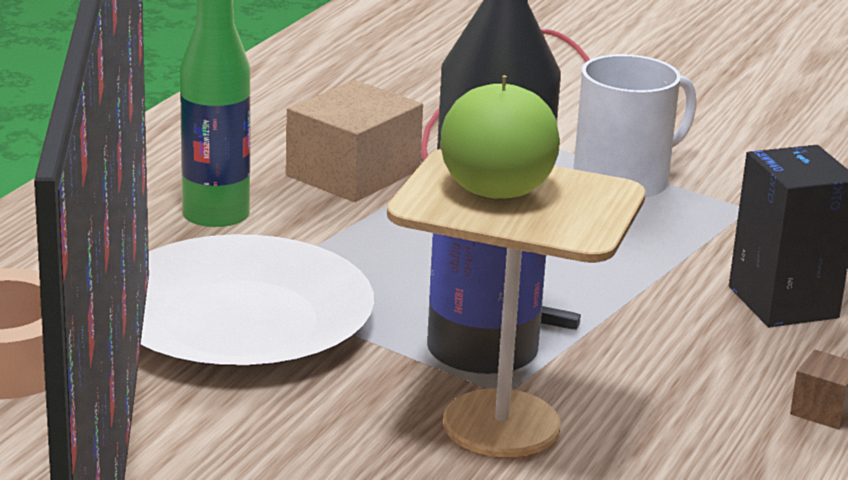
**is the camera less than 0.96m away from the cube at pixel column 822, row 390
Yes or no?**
no

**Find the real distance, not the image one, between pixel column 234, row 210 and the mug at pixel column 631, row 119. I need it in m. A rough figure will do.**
approx. 0.4m

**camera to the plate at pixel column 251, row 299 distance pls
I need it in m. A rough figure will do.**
approx. 1.5m

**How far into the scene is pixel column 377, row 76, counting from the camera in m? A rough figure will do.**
approx. 2.0m

